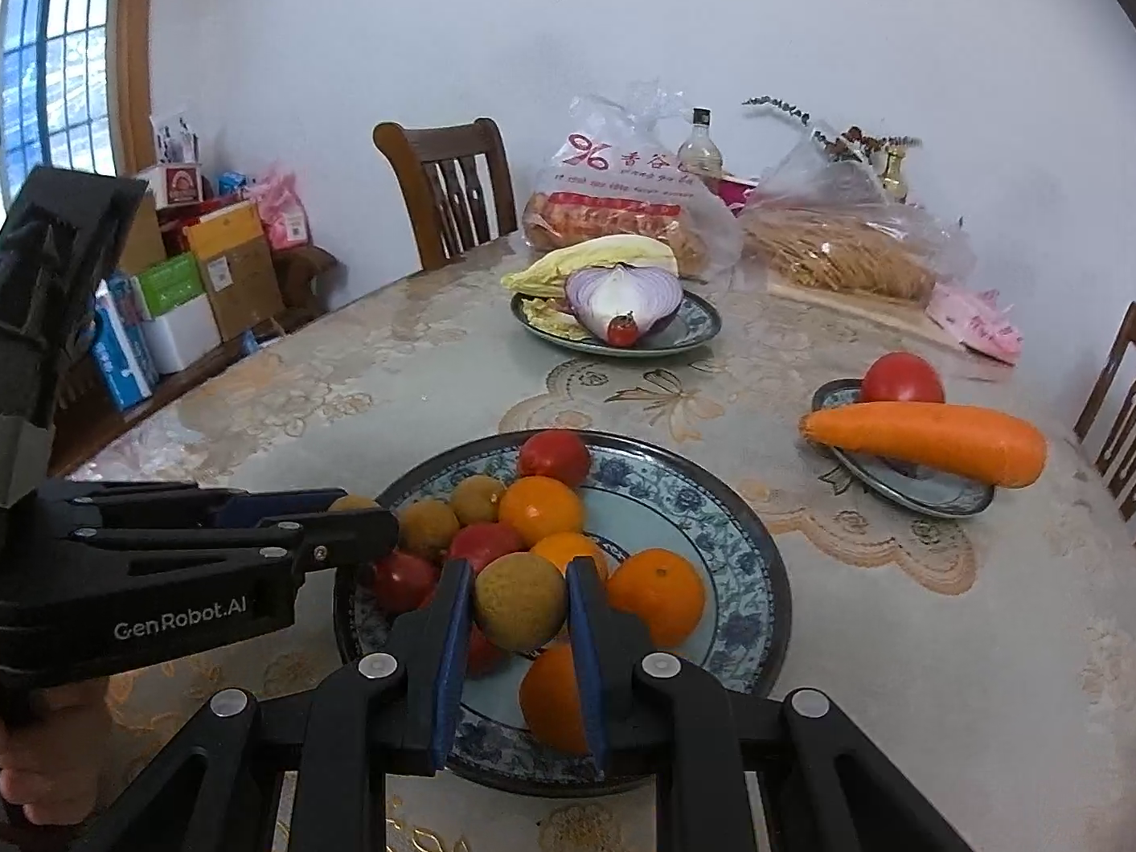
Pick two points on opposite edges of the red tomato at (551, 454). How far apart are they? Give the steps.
Actual size ≈ 3.2 cm
Endpoints: (521, 447), (590, 463)
Size in pixels = √((590 − 521)² + (463 − 447)²) = 71 px
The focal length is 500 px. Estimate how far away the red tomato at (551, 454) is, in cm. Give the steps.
Distance = focal length × actual size ÷ size in pixels = 500 × 3.2 ÷ 71 = 22.5 cm
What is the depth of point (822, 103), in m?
0.731
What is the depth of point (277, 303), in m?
1.581
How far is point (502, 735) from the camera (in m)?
0.137
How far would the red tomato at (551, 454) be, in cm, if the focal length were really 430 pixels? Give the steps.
Distance = focal length × actual size ÷ size in pixels = 430 × 3.2 ÷ 71 = 19.4 cm
